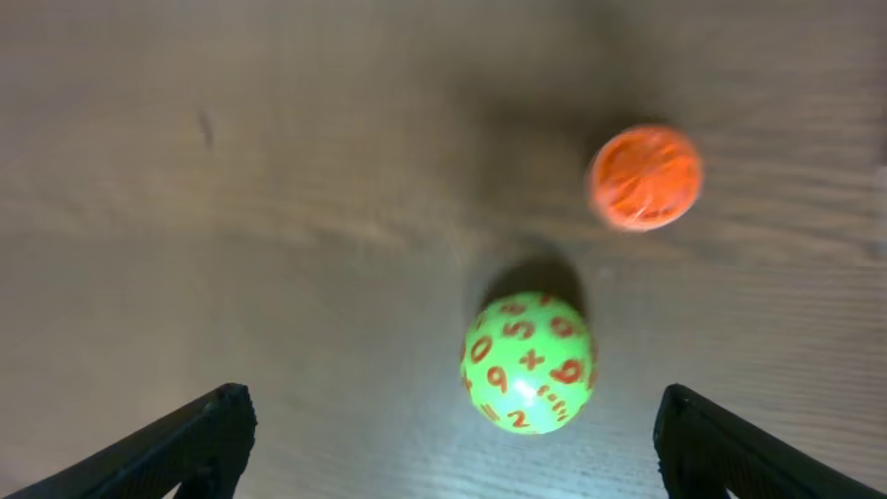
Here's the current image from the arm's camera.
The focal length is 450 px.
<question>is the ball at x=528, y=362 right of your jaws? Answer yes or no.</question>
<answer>Yes.</answer>
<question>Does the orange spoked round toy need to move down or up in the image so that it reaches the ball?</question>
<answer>Down.</answer>
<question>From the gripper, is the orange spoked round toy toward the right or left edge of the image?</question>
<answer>Right.</answer>
